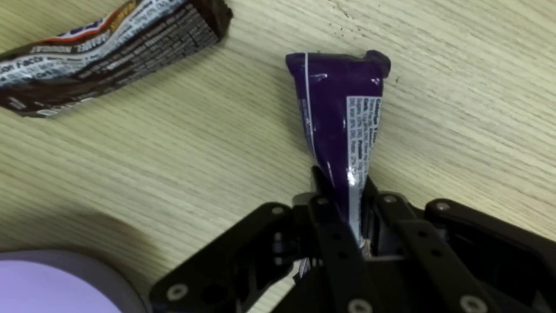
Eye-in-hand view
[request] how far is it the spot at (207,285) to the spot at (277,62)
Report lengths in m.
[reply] 0.115
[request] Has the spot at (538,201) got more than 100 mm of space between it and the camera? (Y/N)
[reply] Y
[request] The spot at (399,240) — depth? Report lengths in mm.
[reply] 98
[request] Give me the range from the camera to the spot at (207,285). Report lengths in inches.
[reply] 3.3
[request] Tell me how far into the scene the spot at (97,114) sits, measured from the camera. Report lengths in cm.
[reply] 17.5
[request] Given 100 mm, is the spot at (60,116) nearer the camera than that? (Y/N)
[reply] N
